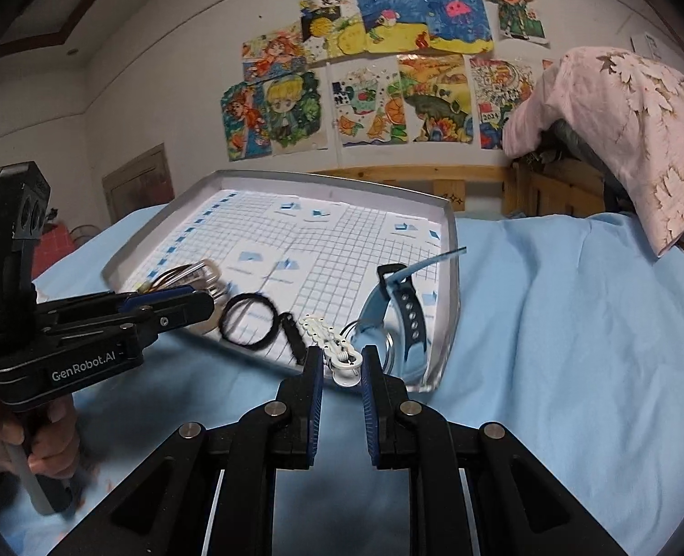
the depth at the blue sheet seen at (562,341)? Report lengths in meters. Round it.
Around 0.15 m.
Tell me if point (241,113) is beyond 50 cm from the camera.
Yes
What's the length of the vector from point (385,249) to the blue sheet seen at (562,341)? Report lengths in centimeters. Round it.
19 cm
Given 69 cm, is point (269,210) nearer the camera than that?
Yes
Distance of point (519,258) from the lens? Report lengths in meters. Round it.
It's 0.26 m away.
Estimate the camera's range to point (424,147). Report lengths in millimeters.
The camera is 940 mm from point (424,147).
